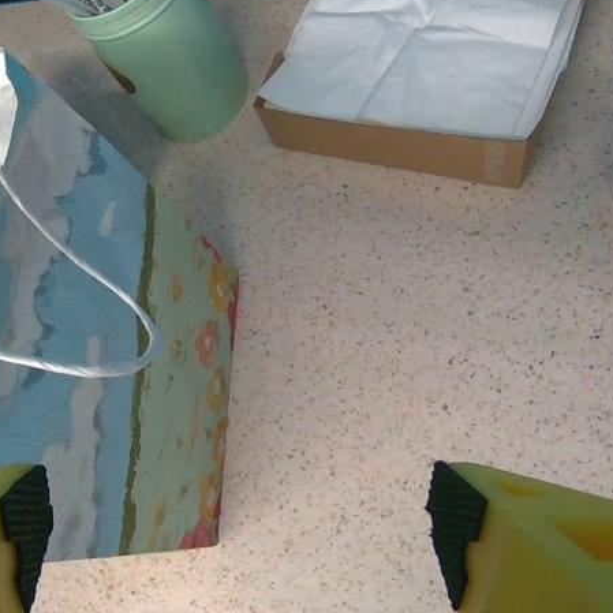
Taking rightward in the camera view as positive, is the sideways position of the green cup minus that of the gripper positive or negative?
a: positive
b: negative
b
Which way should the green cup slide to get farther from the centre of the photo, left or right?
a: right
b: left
b
